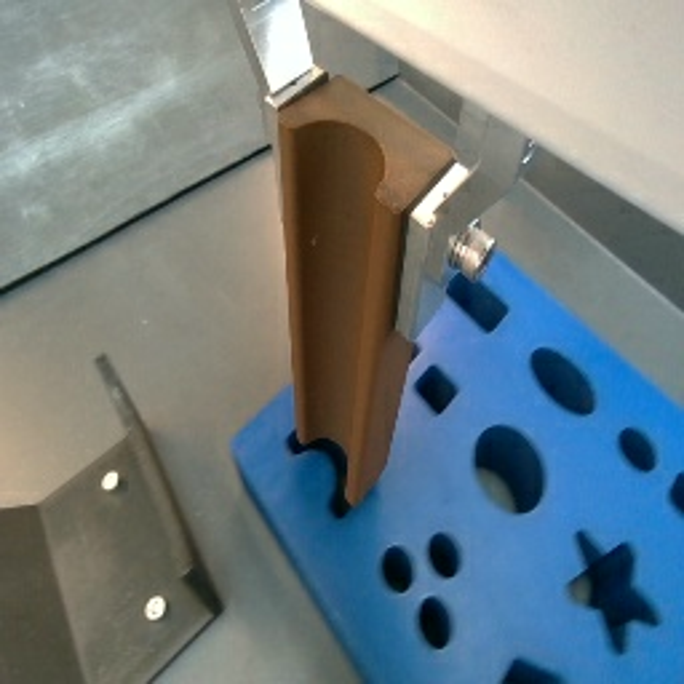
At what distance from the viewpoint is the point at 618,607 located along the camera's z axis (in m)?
0.233

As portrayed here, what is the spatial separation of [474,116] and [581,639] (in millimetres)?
210

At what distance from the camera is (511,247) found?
1.316ft

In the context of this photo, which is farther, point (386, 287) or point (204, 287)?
point (204, 287)

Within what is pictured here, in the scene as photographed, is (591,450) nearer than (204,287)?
Yes

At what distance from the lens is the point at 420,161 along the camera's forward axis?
0.366ft

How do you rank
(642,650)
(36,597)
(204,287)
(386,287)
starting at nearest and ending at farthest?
1. (386,287)
2. (642,650)
3. (36,597)
4. (204,287)

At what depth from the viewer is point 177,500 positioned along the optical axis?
0.943 ft

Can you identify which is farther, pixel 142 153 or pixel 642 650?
pixel 142 153

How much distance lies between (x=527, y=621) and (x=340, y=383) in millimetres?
135

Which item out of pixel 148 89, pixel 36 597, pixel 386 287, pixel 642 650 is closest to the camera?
pixel 386 287

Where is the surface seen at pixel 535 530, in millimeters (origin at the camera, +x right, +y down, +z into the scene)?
(112, 79, 231)

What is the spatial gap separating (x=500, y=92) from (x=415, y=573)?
19.5cm

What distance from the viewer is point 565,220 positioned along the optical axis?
0.419m

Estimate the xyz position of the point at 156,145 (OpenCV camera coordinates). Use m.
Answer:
(-0.179, -0.148, 0.417)

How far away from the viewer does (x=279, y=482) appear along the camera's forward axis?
0.243 metres

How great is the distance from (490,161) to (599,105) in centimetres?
3.2

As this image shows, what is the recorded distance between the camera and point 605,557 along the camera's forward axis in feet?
0.778

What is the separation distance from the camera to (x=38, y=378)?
0.332m

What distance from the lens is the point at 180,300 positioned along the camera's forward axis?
0.368 meters

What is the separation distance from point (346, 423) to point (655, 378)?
28.7cm

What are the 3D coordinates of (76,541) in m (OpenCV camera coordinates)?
(-0.167, 0.097, 0.267)
